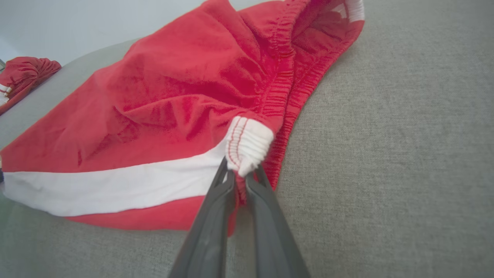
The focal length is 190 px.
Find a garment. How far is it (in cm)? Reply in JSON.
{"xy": [185, 93], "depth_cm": 13.8}
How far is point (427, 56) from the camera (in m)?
0.141
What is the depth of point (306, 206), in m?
0.107
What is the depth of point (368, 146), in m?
0.115
